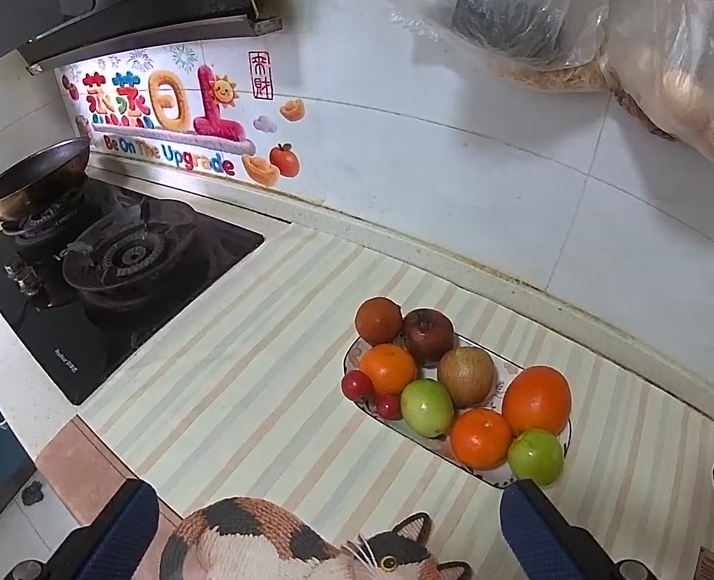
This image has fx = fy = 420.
Camera-wise, the oval patterned plate near (501, 368) or the point at (421, 406), which is closer? Answer in a sentence.
Answer:
Out of the oval patterned plate near (501, 368) and the point at (421, 406), closest to the camera is the point at (421, 406).
What's the distance to the cat-shaped mat near (318, 569) from the camera position (cm)? Answer in a sentence.
Answer:
From the lens, the cat-shaped mat near (318, 569) is about 33.1 centimeters away.
The pan near (33, 184) vs the large orange near (535, 399), which is nearer the lens? Answer in a sentence.
Answer:
Out of the pan near (33, 184) and the large orange near (535, 399), closest to the camera is the large orange.
